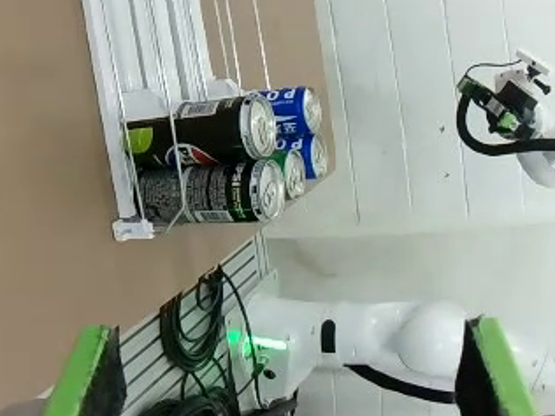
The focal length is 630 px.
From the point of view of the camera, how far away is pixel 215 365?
106.2 centimetres

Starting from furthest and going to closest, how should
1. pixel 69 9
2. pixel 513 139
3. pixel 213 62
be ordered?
1. pixel 513 139
2. pixel 213 62
3. pixel 69 9

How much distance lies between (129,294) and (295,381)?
0.621 m

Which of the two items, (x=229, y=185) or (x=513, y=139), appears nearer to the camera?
(x=229, y=185)

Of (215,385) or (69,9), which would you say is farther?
(215,385)

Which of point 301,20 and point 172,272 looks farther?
point 301,20

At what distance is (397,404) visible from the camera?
7.755 feet

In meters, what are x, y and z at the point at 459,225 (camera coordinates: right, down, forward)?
(0.611, 0.064, 2.073)

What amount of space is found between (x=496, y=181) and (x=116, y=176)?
1.659 metres

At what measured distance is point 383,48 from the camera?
2.015 m

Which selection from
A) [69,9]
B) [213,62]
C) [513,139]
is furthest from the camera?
[513,139]

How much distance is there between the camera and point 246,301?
1147 mm

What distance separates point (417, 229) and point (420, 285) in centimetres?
20.4

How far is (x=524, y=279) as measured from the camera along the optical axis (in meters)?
2.042

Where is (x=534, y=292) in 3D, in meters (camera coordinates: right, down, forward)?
(0.880, 0.295, 2.042)

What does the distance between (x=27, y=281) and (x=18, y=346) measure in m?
0.053

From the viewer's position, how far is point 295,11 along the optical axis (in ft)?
3.436

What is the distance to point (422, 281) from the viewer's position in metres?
2.170

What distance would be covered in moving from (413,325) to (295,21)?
0.539 metres

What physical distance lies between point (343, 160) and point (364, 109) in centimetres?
19.2

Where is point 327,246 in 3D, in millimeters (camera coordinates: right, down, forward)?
(181, 139, 2270)

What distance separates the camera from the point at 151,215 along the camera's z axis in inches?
23.26

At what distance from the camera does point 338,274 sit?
227.7 centimetres
